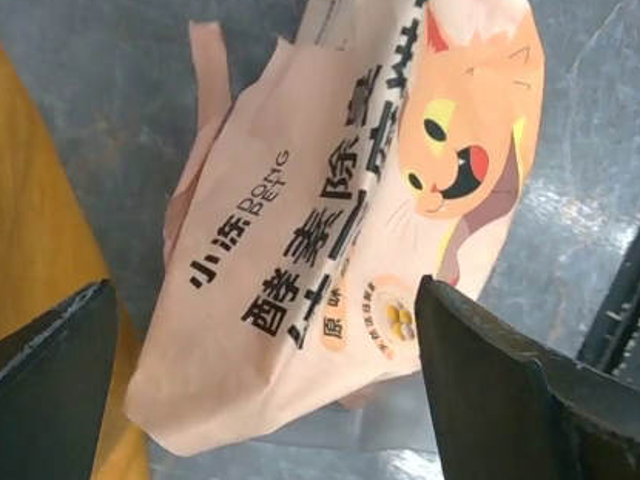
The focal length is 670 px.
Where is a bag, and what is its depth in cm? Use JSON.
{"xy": [352, 181], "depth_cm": 23.2}
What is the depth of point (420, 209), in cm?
28.2
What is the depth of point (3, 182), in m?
0.179
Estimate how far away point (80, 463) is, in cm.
12.0
